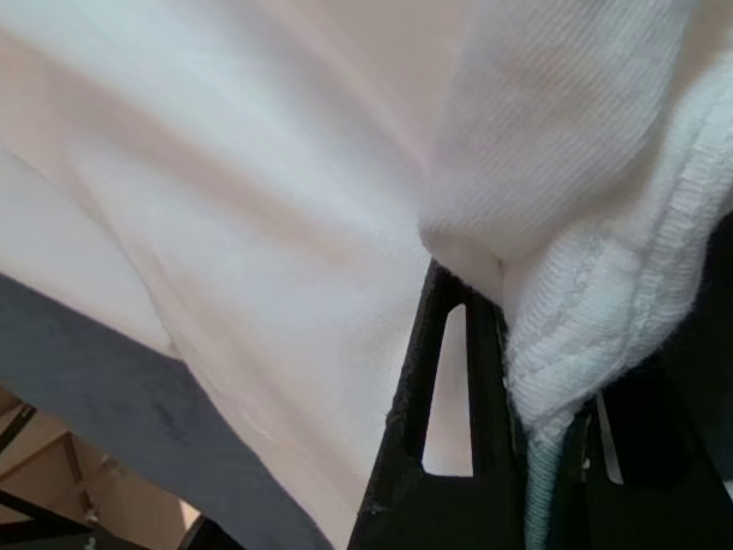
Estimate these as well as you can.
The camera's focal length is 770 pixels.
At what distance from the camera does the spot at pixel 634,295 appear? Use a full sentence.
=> The spot at pixel 634,295 appears at a camera distance of 8.9 centimetres.
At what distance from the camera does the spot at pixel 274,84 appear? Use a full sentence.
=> The spot at pixel 274,84 appears at a camera distance of 16.3 centimetres.
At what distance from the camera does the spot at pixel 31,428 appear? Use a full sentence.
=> The spot at pixel 31,428 appears at a camera distance of 179.2 centimetres.
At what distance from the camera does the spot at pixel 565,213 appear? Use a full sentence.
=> The spot at pixel 565,213 appears at a camera distance of 9.1 centimetres.
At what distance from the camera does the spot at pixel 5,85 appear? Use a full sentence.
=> The spot at pixel 5,85 appears at a camera distance of 22.5 centimetres.
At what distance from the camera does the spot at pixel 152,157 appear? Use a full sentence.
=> The spot at pixel 152,157 appears at a camera distance of 18.8 centimetres.
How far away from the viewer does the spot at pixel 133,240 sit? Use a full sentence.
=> The depth at the spot at pixel 133,240 is 19.5 centimetres.
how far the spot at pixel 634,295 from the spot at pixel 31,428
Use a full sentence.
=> The spot at pixel 634,295 and the spot at pixel 31,428 sit about 189.8 centimetres from each other.
